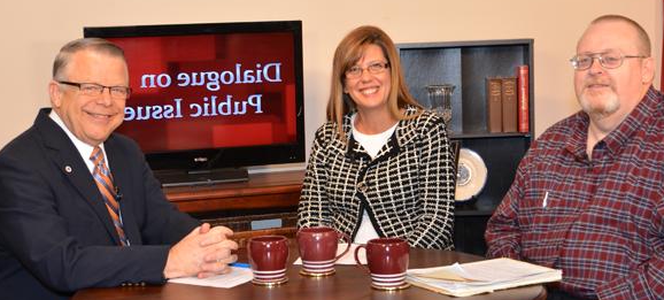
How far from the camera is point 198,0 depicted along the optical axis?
441 cm

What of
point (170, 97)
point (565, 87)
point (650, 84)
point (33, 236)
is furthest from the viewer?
point (565, 87)

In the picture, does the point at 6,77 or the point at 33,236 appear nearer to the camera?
the point at 33,236

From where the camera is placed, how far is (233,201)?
3.98 metres

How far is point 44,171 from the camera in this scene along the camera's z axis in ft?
8.20

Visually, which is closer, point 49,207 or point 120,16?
point 49,207

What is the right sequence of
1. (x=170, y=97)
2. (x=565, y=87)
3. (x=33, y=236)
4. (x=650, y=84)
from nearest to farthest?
(x=33, y=236), (x=650, y=84), (x=170, y=97), (x=565, y=87)

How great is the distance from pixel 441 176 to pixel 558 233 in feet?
1.85

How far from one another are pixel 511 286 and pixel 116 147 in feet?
4.14

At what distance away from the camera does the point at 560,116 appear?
4943 mm

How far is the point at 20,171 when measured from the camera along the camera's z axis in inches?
96.8

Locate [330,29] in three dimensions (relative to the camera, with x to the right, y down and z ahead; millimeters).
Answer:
(-8, -562, 4567)

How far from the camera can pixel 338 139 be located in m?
3.39

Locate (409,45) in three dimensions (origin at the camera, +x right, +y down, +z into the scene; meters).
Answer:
(0.34, -0.46, 4.34)

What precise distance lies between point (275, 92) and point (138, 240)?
165 centimetres

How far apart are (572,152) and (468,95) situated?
6.03ft

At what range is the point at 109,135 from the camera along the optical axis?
110 inches

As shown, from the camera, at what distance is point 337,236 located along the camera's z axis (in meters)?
2.36

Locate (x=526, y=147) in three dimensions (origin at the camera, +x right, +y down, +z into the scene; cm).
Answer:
(91, -1, 454)

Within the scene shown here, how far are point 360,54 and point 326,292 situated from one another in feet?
4.33

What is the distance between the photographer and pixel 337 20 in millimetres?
4578

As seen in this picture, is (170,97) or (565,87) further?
(565,87)

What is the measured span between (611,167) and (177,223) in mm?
1236
